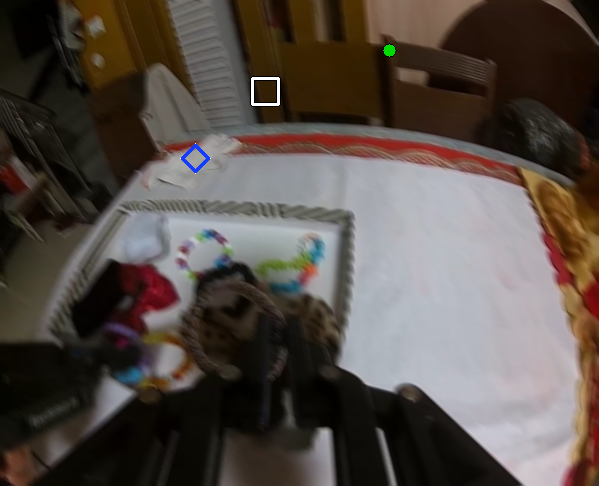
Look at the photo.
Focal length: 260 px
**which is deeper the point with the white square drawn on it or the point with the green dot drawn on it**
The point with the white square drawn on it

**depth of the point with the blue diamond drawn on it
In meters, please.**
0.435m

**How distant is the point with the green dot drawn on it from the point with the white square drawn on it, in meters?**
0.502m

